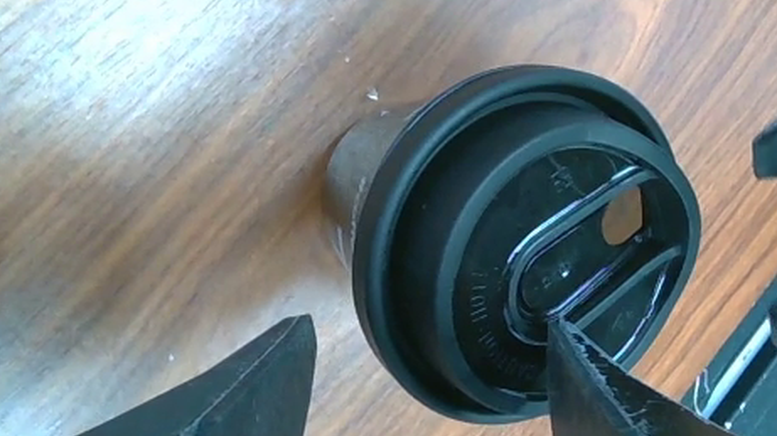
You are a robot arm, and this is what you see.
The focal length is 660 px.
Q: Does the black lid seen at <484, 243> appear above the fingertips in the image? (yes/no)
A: Yes
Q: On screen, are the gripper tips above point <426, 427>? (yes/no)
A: Yes
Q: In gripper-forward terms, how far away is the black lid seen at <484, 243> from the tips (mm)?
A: 12 mm
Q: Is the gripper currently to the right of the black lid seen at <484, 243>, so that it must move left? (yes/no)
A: No
